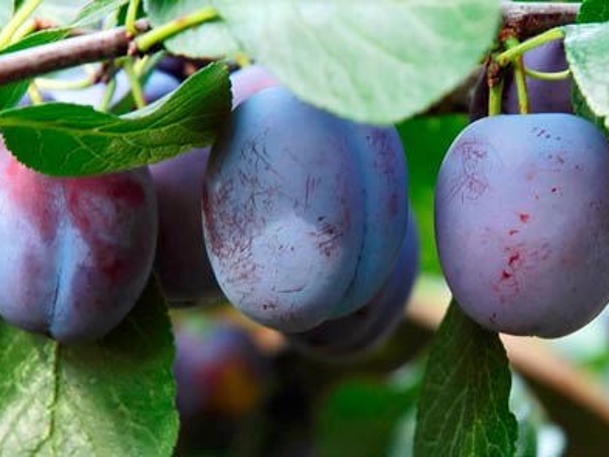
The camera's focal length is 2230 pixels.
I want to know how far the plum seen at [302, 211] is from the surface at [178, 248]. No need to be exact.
~7 centimetres
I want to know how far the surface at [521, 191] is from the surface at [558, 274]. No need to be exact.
~2 centimetres
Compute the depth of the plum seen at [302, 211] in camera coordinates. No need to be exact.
Roughly 49 centimetres.
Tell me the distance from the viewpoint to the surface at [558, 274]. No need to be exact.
The depth is 48 centimetres.
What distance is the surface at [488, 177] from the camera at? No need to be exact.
48 centimetres or so.
